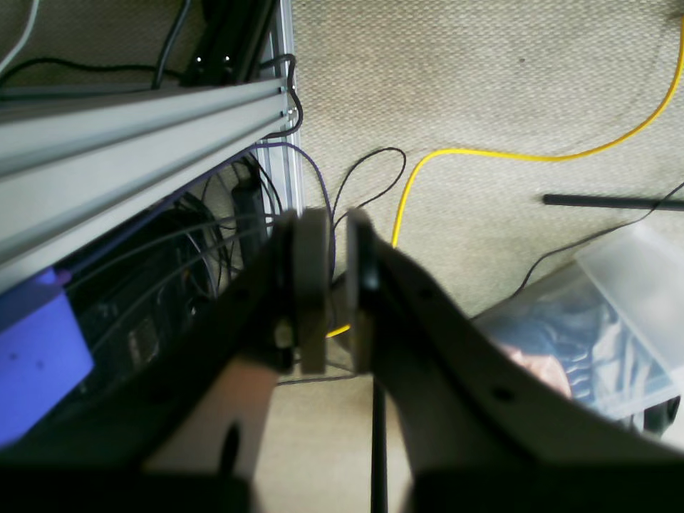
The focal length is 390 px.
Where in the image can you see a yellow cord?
[519,156]

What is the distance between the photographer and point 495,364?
0.211ft

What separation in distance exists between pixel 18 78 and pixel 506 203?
33.43 inches

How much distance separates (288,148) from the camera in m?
0.623

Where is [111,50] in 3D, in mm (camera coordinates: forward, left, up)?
(608, 366, 327)

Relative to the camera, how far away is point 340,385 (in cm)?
87.6

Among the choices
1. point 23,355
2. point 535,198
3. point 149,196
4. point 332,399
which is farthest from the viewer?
point 332,399

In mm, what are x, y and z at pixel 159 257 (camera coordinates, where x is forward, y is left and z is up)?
(596, 283, -2)

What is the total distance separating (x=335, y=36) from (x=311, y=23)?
39 millimetres

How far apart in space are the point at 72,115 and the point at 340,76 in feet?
1.500

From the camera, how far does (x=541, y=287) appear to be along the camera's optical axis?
2.301 feet

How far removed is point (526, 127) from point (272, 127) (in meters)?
0.373

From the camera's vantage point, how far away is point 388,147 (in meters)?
0.617

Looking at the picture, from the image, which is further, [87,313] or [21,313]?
[87,313]

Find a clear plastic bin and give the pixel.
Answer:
[645,328]

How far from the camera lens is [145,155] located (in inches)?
9.36

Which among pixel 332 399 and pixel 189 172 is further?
pixel 332 399

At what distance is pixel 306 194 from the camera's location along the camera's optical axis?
2.187ft

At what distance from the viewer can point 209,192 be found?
0.682m
